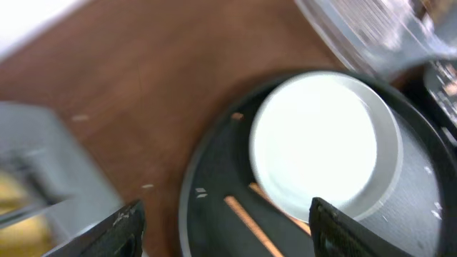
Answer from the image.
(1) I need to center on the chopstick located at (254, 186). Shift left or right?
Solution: Right.
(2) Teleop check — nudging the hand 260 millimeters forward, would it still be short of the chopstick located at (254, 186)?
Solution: No.
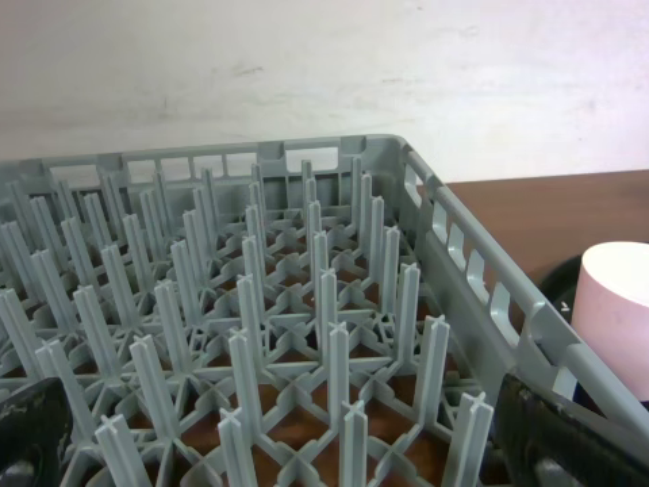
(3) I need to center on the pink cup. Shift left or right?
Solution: Right.
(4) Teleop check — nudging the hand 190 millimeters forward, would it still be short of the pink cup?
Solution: No.
